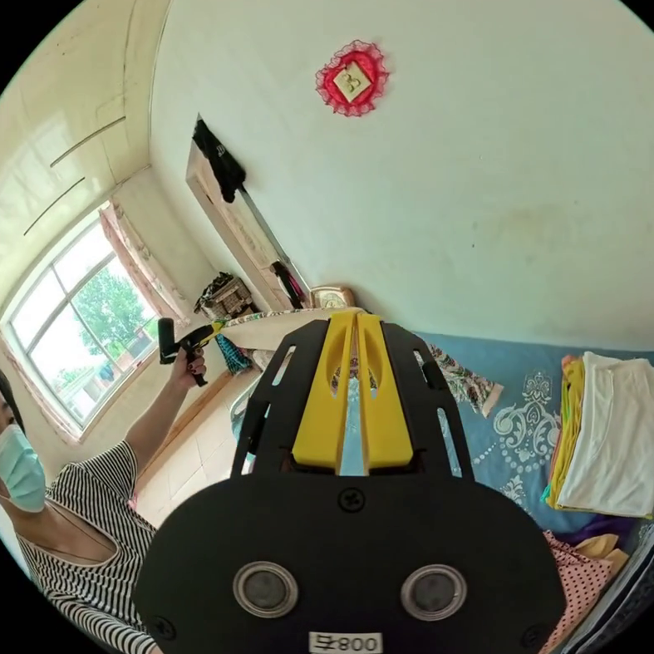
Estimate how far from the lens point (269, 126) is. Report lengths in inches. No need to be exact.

~28 in

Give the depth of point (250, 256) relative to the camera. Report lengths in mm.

~1889 mm

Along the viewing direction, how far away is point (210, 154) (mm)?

~981 mm

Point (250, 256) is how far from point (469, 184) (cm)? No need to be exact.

~178 cm

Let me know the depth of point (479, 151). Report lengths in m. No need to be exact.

~0.36 m

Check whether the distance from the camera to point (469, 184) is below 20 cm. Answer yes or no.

no

